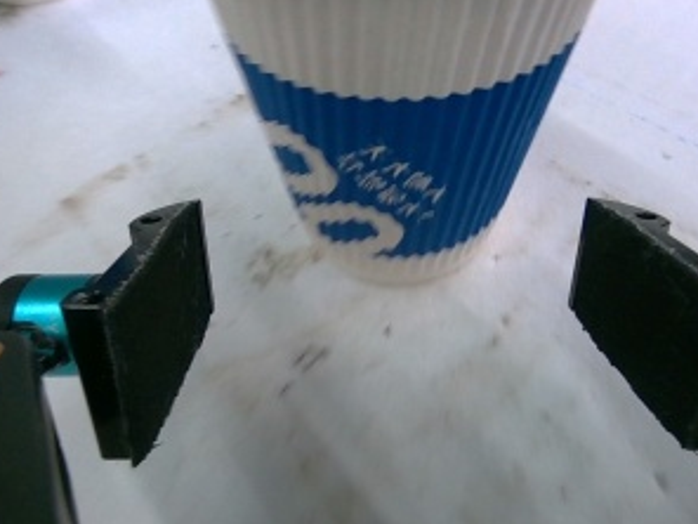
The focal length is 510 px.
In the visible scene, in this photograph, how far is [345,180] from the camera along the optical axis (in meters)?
0.101

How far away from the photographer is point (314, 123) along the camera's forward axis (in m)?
0.091

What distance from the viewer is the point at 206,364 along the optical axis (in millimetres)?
131

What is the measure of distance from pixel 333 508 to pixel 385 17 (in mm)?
96

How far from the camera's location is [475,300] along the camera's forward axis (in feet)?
0.449

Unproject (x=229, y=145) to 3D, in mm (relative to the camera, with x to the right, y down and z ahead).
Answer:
(-41, -41, 177)

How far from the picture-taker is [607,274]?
100mm

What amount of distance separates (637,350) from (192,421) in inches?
3.86

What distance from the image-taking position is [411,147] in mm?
91

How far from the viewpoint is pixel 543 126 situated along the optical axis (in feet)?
0.568

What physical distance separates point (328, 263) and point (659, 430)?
9.1 cm

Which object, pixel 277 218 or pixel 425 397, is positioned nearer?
pixel 425 397

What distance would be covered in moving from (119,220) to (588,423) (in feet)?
0.472

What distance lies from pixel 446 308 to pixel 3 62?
21.2 centimetres

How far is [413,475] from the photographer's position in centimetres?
11.3

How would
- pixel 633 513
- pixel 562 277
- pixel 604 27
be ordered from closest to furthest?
pixel 633 513, pixel 562 277, pixel 604 27

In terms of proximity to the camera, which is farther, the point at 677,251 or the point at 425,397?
the point at 425,397

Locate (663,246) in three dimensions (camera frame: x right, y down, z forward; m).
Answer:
(0.052, -0.003, 0.084)

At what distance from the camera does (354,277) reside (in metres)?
0.143

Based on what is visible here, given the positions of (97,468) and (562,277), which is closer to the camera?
(97,468)

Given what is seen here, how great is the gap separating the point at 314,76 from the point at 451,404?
0.081m

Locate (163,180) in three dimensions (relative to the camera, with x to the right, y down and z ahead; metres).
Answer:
(-0.061, -0.027, 0.170)

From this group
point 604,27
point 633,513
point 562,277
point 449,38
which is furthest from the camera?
point 604,27
